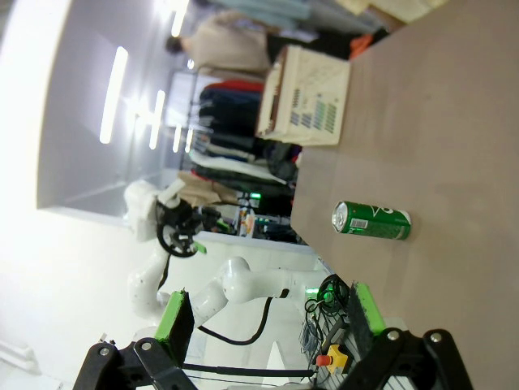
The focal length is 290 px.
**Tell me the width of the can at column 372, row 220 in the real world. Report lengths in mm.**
I'd estimate 48 millimetres.

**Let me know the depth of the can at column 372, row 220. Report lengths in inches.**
About 17.2 inches.

